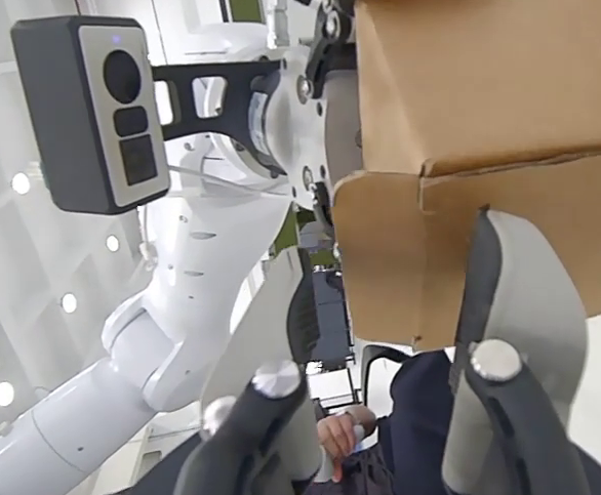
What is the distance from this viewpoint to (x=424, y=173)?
9.8 cm

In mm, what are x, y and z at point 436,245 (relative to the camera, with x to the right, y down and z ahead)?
(31, -1, 111)

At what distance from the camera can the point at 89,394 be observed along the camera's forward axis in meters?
0.532

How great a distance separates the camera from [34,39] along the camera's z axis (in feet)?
0.622

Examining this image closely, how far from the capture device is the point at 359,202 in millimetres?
106

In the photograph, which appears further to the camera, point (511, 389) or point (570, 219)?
point (570, 219)

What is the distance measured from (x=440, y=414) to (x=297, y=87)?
1.791 feet

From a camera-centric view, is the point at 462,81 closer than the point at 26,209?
Yes

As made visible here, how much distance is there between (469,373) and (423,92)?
0.219 feet

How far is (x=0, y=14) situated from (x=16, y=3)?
1.228ft

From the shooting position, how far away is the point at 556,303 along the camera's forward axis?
8.4cm

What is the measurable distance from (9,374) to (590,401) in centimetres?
584.5

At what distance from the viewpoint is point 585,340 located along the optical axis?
82 millimetres

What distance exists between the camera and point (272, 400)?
0.277 ft

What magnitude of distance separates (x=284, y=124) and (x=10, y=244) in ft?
19.481

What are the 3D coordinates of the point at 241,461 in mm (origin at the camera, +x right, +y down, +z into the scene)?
(-9, 32, 75)

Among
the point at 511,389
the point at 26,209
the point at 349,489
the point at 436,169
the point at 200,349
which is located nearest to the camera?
the point at 511,389

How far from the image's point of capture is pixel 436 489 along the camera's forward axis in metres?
0.685

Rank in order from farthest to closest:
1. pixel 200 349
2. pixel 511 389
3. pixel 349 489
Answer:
1. pixel 349 489
2. pixel 200 349
3. pixel 511 389

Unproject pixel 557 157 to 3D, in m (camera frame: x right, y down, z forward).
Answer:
(0.053, -0.019, 0.095)

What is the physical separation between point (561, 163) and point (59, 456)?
1.849ft

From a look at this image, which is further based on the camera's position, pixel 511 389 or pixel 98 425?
pixel 98 425

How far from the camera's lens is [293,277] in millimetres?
115
